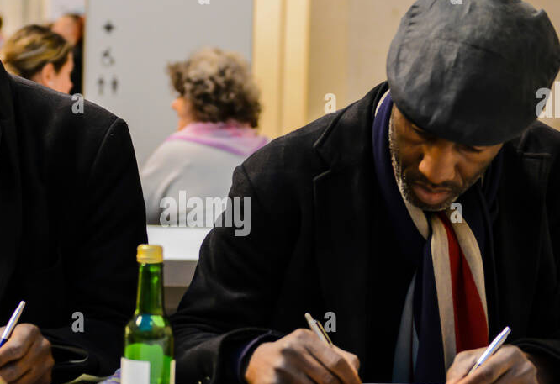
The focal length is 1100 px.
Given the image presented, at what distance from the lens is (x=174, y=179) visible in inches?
164

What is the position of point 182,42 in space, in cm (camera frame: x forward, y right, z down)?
(599, -53, -81)

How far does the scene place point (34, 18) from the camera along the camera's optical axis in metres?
16.1

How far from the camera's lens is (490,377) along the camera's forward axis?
1.55 meters

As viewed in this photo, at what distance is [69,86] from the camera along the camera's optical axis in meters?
5.40

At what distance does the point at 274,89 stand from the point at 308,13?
47 cm

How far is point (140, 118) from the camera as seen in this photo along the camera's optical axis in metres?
6.01

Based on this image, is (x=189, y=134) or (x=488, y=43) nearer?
(x=488, y=43)

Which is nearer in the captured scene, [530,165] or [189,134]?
[530,165]

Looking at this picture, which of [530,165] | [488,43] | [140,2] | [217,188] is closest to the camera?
[488,43]

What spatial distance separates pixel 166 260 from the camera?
8.94 ft

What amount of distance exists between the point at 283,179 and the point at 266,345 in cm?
47

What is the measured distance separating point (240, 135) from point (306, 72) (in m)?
1.93

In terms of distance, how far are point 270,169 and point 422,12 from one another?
405 millimetres

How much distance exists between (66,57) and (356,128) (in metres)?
3.39

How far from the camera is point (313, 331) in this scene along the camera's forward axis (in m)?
1.63

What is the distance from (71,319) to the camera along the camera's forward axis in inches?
80.5

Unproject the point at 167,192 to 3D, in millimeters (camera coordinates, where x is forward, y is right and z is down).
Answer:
(4170, -427, 3)

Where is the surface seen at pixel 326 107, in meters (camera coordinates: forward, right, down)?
(6.06, 0.25, -0.46)

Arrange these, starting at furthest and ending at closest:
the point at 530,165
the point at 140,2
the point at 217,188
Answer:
the point at 140,2 > the point at 217,188 > the point at 530,165

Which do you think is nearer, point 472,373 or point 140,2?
point 472,373

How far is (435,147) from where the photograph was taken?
1796 millimetres

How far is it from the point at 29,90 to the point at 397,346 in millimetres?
885
